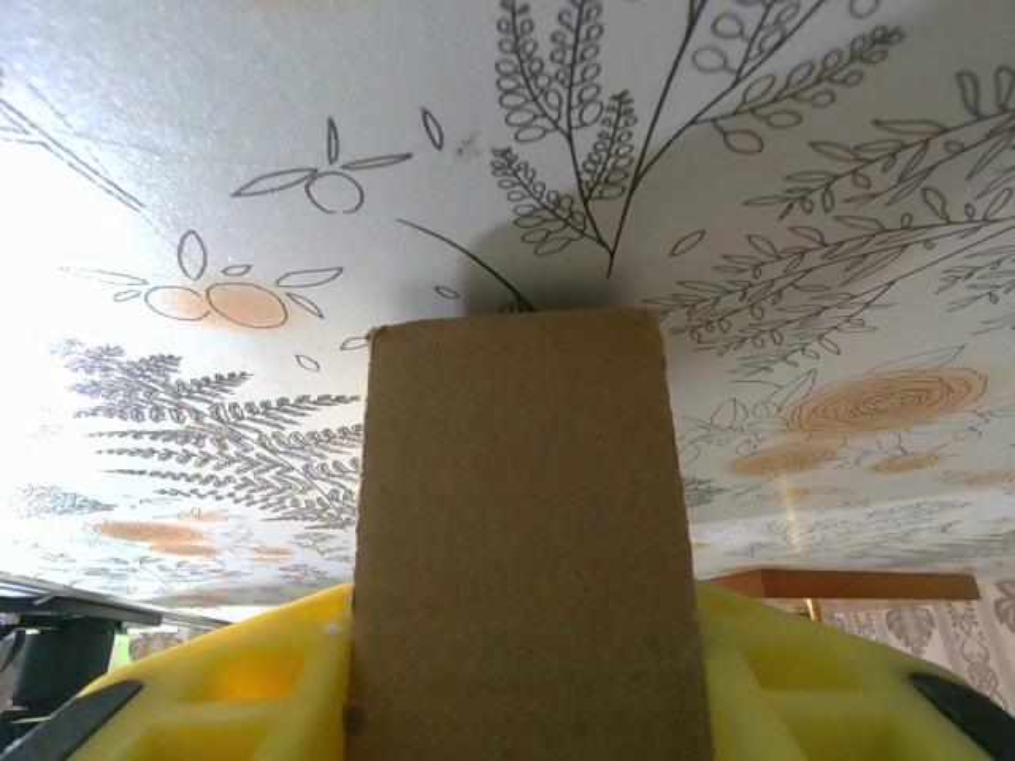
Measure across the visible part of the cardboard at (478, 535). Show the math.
Physical size ≈ 4.0 cm
Edges: (359, 535), (687, 535)
Size in the image = 687 - 359 = 328 px
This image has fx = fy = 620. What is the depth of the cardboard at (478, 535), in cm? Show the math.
Distance = focal length · physical size / size in the image = 620 · 4.0 / 328 = 7.6 cm
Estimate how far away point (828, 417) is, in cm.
14.1
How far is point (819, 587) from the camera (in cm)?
40.6
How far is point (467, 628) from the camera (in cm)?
7.1
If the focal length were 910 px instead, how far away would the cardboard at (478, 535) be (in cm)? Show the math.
Distance = focal length · physical size / size in the image = 910 · 4.0 / 328 = 11.1 cm
